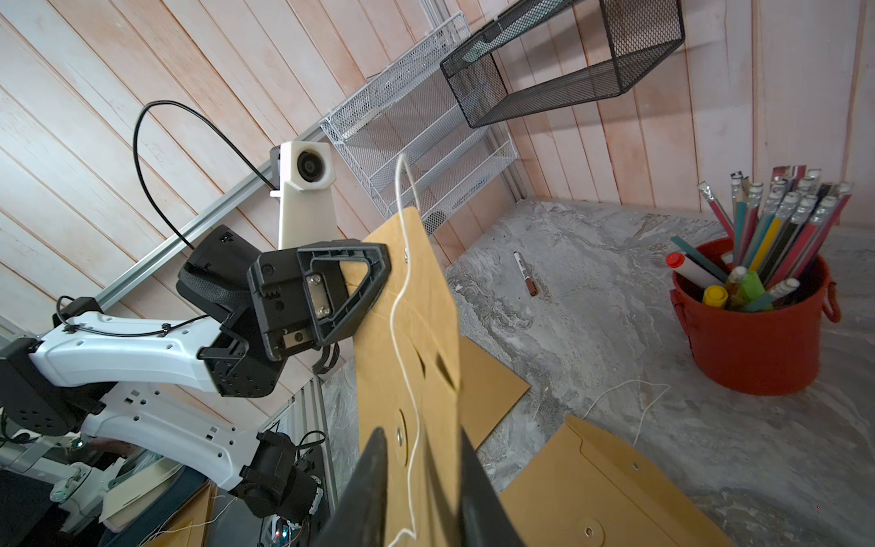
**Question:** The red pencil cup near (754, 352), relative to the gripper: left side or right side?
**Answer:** Right

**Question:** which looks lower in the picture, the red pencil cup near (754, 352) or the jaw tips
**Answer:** The jaw tips

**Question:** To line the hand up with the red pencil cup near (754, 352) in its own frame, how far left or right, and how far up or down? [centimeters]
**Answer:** 30.0cm right / 9.7cm down

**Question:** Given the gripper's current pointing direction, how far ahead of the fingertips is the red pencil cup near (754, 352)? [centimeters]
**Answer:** 15.5cm

